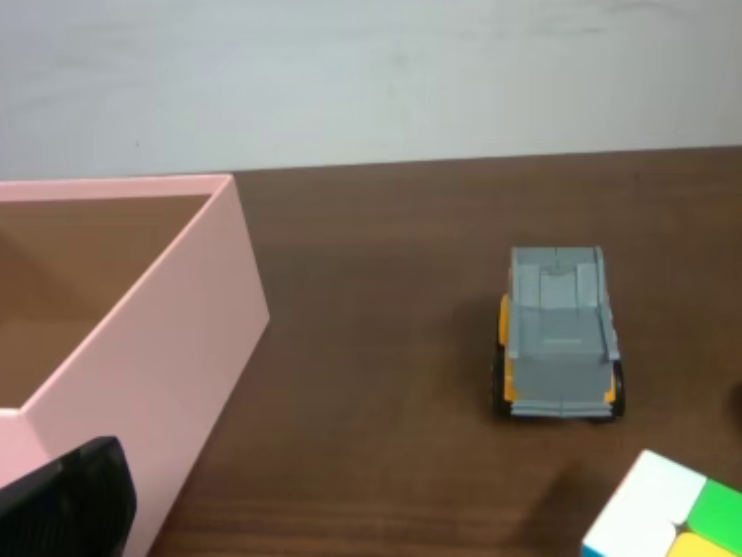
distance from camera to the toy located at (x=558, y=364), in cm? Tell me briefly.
About 28.6 cm.

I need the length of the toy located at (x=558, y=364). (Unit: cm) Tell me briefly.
About 8.0 cm, I think.

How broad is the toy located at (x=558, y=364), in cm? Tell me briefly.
Best guess: 5.1 cm.

